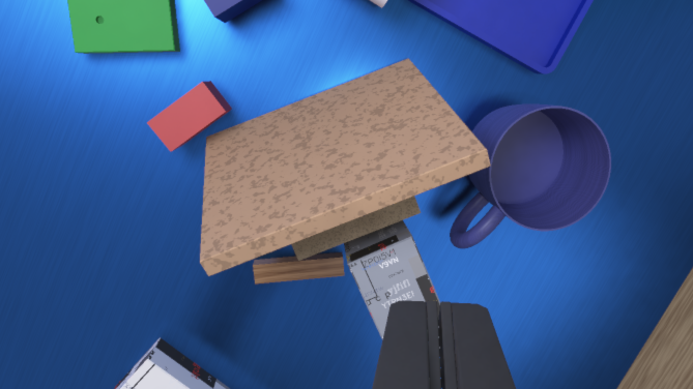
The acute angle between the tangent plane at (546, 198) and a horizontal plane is 85°.
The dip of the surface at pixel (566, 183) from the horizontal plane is 87°.
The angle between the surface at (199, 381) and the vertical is 0°.
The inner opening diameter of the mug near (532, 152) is 7 cm.
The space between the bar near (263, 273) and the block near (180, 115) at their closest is 9 cm.
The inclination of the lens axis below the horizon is 78°.
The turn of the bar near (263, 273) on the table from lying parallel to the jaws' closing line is 5°.
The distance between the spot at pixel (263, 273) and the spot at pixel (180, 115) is 12 cm.
